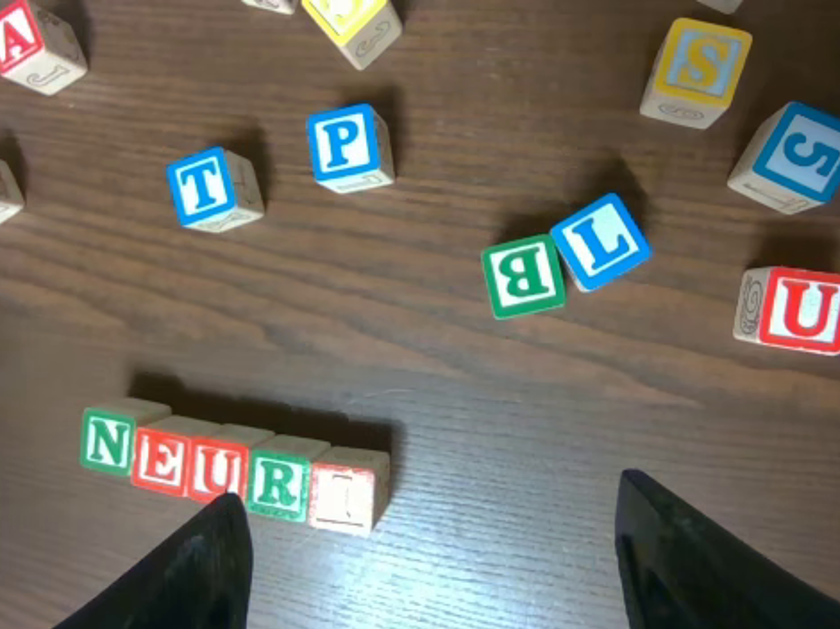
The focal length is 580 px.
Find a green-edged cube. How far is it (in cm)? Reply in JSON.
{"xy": [520, 261], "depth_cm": 23.8}
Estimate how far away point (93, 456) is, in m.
0.28
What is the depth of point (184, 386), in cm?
30.6
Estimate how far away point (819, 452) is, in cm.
24.6
